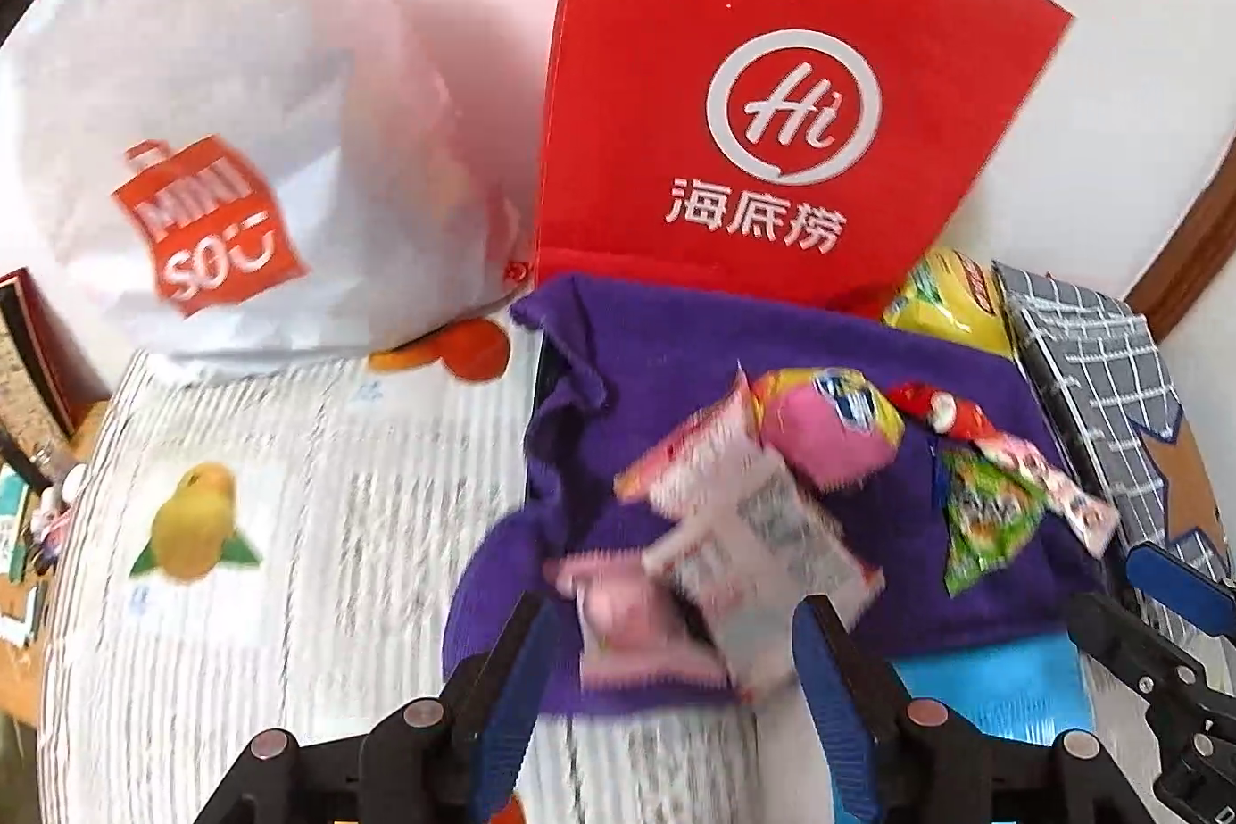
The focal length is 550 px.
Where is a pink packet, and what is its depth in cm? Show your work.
Pixel: (760, 546)
Endpoints: (705, 623), (829, 518)
Apparent size = sqrt((829 - 705)^2 + (623 - 518)^2) = 162 px
True size ≈ 6.1 cm
Depth = focal length * true size / apparent size = 550 * 6.1 / 162 = 20.7 cm
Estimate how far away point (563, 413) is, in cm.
23.4
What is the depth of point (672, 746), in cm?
20.4
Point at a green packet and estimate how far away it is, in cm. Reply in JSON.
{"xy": [993, 510], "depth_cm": 25.3}
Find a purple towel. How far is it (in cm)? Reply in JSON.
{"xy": [646, 353], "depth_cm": 30.4}
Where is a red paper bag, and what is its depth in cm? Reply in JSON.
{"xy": [784, 75], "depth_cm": 19.6}
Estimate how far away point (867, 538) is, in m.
0.276
